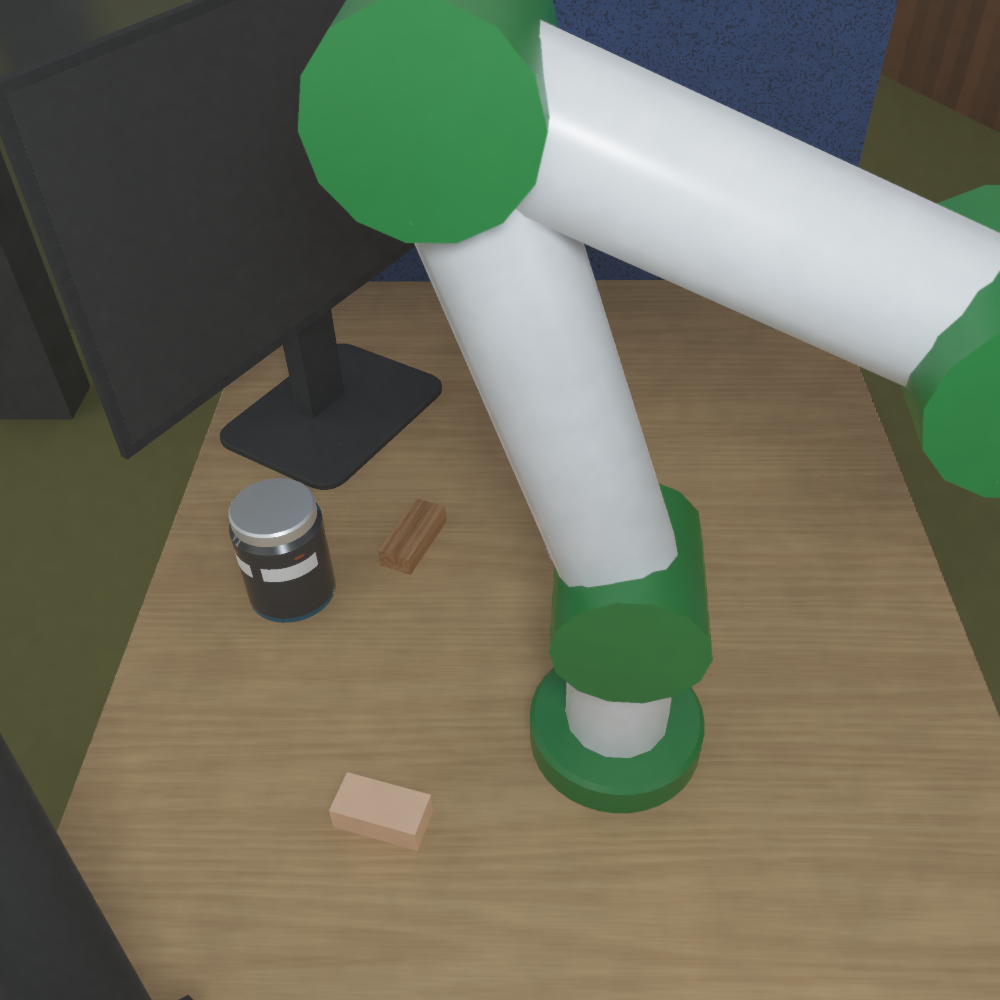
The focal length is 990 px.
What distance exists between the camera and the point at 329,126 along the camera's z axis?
415mm

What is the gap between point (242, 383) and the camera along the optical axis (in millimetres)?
1173

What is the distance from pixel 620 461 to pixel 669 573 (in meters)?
0.101

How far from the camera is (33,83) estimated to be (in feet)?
2.220

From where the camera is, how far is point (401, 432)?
1100 millimetres

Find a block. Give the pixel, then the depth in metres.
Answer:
(381, 811), 0.739 metres

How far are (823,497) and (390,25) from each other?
0.748 m

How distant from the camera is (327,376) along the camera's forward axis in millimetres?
1098

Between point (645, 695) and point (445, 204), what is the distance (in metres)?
0.372

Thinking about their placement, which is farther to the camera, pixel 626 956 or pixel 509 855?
pixel 509 855

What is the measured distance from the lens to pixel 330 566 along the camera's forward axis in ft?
2.962

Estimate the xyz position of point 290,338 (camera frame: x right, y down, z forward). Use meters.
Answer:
(-0.213, -0.164, 1.006)

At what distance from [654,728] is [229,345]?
1.717 feet

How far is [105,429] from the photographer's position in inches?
100.74

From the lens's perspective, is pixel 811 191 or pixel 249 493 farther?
pixel 249 493

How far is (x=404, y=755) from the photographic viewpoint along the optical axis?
80.1cm

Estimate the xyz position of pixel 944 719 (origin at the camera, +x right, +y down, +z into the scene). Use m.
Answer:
(0.365, 0.180, 0.814)

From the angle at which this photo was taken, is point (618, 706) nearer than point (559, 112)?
No
